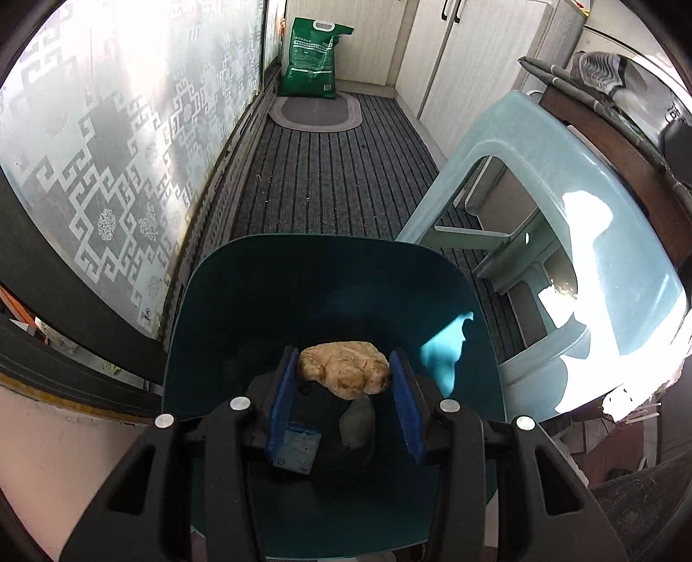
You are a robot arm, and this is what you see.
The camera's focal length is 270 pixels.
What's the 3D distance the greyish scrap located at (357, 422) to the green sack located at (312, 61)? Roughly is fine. About 1.30 meters.
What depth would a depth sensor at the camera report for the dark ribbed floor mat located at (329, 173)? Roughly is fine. About 0.69 meters.
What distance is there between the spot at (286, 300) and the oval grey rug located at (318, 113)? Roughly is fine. About 0.96 meters.
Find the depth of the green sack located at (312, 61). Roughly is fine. About 0.85 meters.
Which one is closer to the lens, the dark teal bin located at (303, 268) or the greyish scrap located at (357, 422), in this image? The dark teal bin.
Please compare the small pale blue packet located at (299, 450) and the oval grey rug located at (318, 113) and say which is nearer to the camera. The small pale blue packet.
